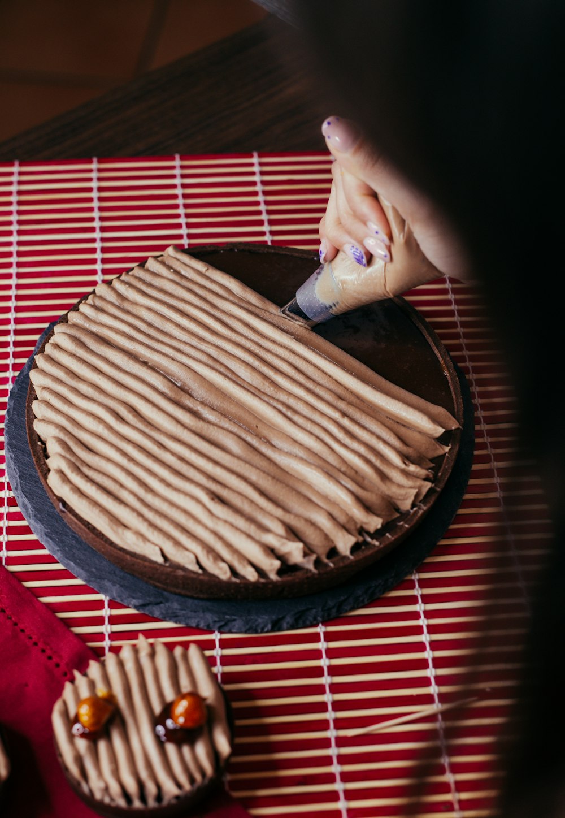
Input: 20 in of clearance, enough for the round cake @ x=239, y=425? Write 1 for yes and 0 for no.
Output: 1
